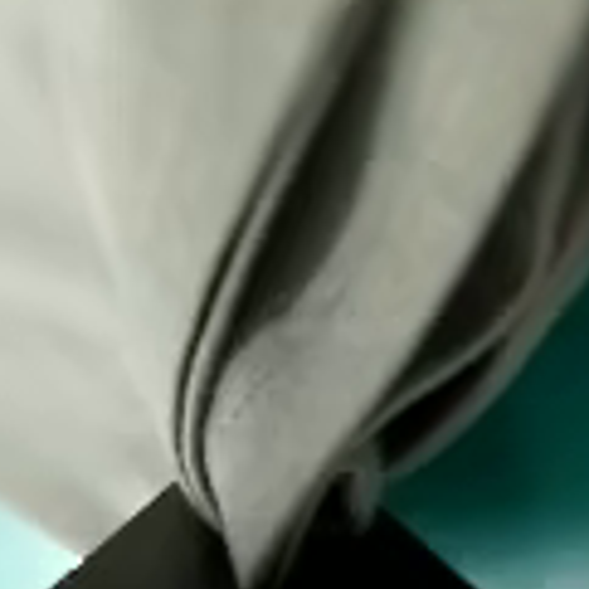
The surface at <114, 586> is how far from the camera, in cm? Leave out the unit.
11.4
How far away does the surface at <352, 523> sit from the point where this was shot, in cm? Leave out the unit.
13.1
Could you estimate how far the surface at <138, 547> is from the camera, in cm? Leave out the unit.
12.4
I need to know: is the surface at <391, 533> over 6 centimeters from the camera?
Yep.
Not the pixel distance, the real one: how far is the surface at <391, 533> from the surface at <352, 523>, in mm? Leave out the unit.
5
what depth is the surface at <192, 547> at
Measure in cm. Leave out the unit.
12.5
